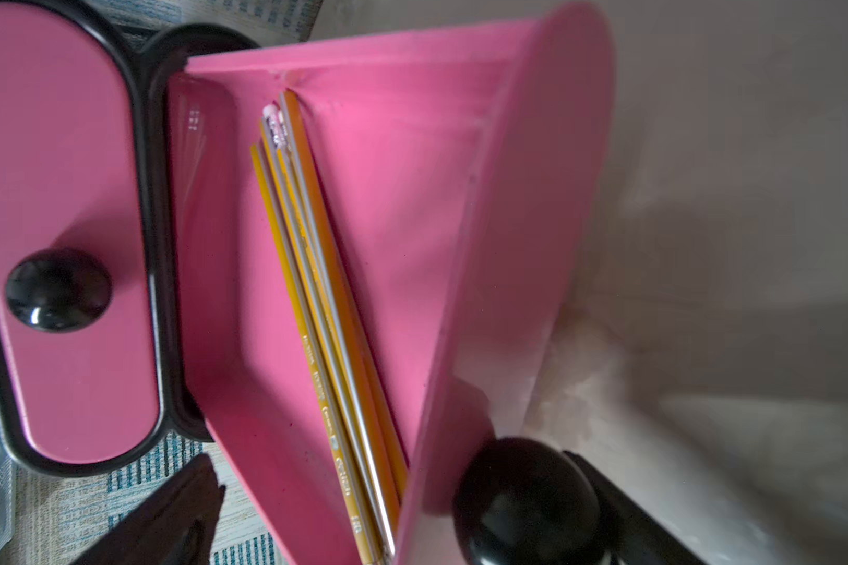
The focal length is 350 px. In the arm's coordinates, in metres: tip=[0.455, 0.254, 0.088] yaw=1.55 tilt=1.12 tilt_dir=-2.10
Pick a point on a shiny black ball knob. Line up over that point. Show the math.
Shiny black ball knob: at (58, 287)
Where the gripper would land: (550, 426)
Gap right in the image: about -0.090 m
Gap up in the image: about 0.045 m
Image right, in the arm's axes = (cos(yaw), sin(yaw)) = (cos(1.55), sin(1.55)) = (0.021, 1.000)
Image up, in the arm's axes = (-sin(yaw), cos(yaw)) = (-1.000, 0.021)
Move = gap right * image right + gap up * image up = -0.090 * (0.021, 1.000) + 0.045 * (-1.000, 0.021) = (-0.047, -0.089) m
New position = tip + move = (0.455, 0.254) + (-0.047, -0.089) = (0.408, 0.165) m
Length of the move = sqrt((-0.047)^2 + (-0.089)^2) = 0.101 m
Already lined up (within 0.02 m)? 0.101 >= 0.02, so no
